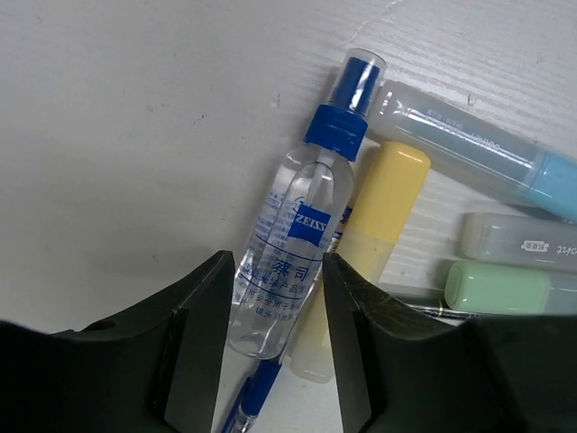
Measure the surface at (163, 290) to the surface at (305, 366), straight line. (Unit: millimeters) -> approx 105 millimetres
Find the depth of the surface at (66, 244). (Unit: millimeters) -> 161 millimetres, roughly.
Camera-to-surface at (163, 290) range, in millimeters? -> 99 millimetres or so.
